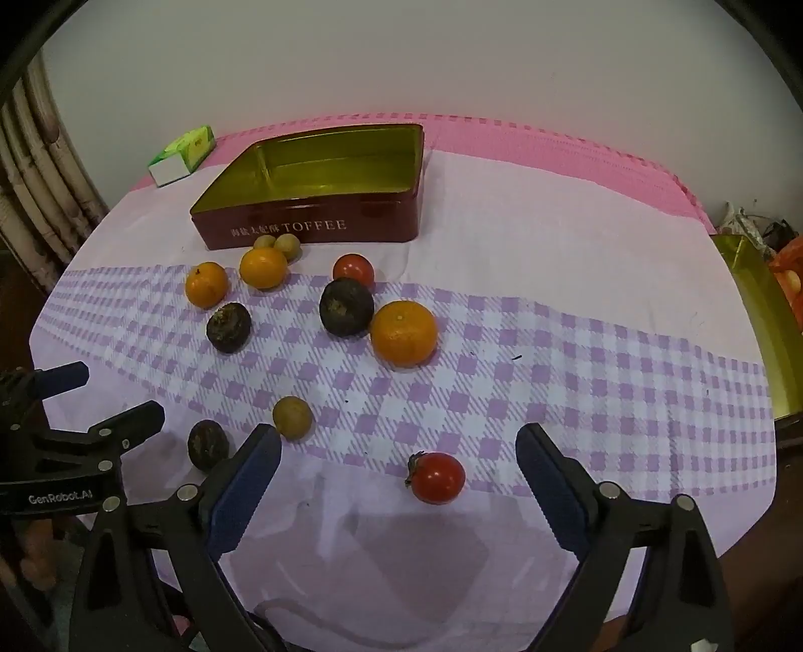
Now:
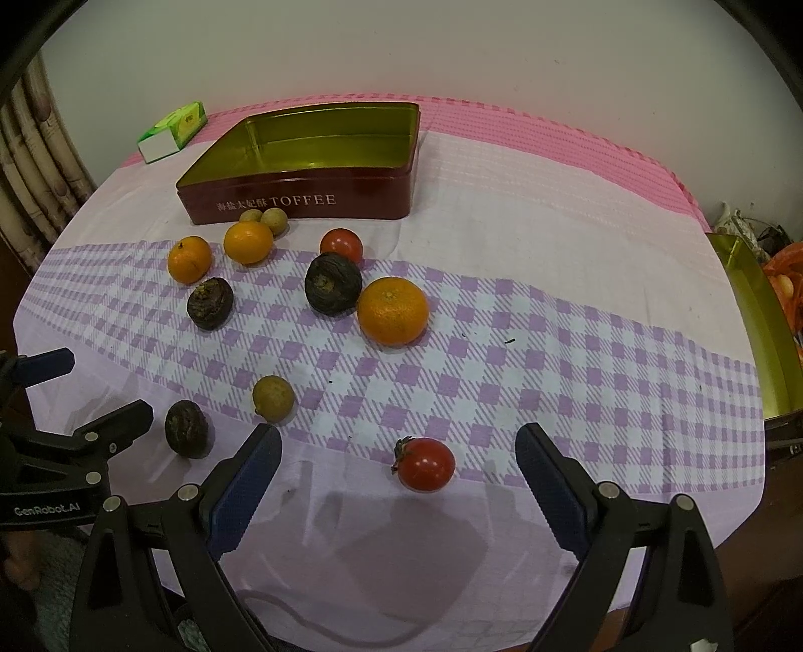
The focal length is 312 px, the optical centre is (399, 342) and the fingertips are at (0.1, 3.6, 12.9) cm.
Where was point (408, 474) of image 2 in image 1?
[420, 487]
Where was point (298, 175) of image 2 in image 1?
[308, 202]
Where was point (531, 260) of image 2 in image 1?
[535, 276]
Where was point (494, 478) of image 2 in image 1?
[503, 489]
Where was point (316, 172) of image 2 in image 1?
[326, 198]
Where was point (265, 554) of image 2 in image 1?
[282, 564]
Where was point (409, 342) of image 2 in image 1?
[420, 362]
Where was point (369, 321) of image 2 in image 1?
[381, 342]
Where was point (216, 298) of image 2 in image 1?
[234, 323]
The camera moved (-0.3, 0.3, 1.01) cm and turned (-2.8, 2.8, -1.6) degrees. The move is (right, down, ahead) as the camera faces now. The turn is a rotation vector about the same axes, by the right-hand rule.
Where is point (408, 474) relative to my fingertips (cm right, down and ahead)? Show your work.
Match in image 1: (420, 487)
Lens distortion: small
Without the rotation = (420, 487) rotated by (2.8, -2.8, 1.6) degrees = (401, 469)
Shift in x = 401 - 408 = -7 px, too small to triangulate
Depth ≈ 14.5 cm
Right of the camera ≈ 0.4 cm
Down from the camera ≈ 6.6 cm
From the fingertips = (right, down, depth) - fingertips = (0.4, 6.6, 14.5) - (0.1, 3.6, 12.9) = (0.3, 3.0, 1.6) cm
Would the fingertips close on that exact spot? no
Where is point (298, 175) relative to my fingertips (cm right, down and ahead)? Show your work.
Match in image 1: (308, 202)
Lens distortion: too large to triangulate
Depth ≈ 20.9 cm
Right of the camera ≈ -7.9 cm
Down from the camera ≈ -13.1 cm
From the fingertips = (right, down, depth) - fingertips = (-7.9, -13.1, 20.9) - (0.1, 3.6, 12.9) = (-8.0, -16.7, 8.0) cm
Would the fingertips close on that exact spot? no
